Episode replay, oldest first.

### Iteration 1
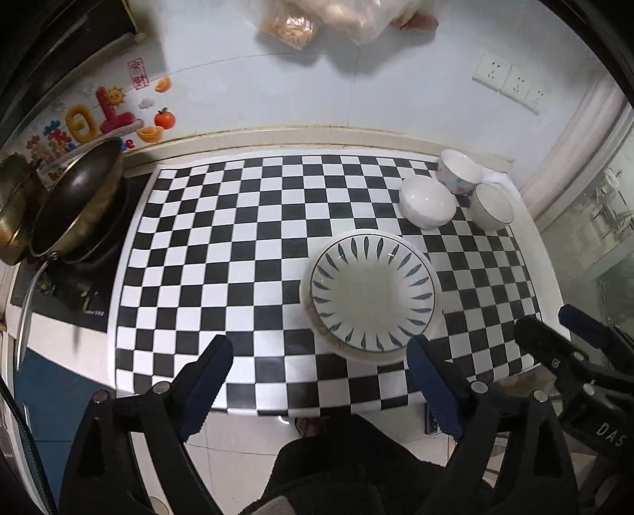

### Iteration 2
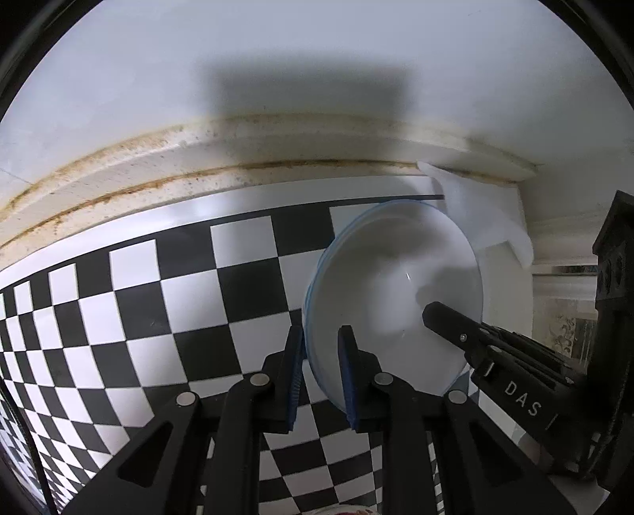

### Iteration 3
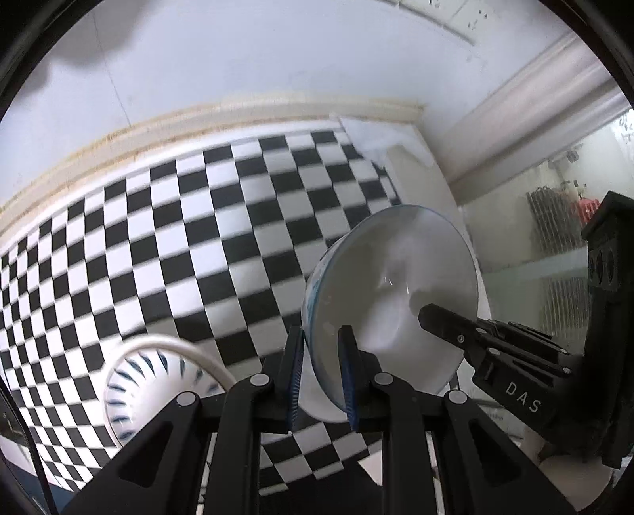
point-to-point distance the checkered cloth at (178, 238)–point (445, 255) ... 30.6cm
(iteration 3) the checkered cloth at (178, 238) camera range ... 28.6cm
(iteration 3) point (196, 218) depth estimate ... 29.7cm
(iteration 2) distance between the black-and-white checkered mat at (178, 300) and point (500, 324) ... 34.7cm
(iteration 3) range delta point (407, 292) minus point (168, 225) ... -12.8cm
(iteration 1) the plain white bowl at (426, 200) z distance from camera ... 43.8cm
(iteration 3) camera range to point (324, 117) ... 37.0cm
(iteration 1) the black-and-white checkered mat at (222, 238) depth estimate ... 41.6cm
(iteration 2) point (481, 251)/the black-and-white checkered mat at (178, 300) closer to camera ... the black-and-white checkered mat at (178, 300)
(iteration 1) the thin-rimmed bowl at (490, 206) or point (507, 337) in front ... point (507, 337)
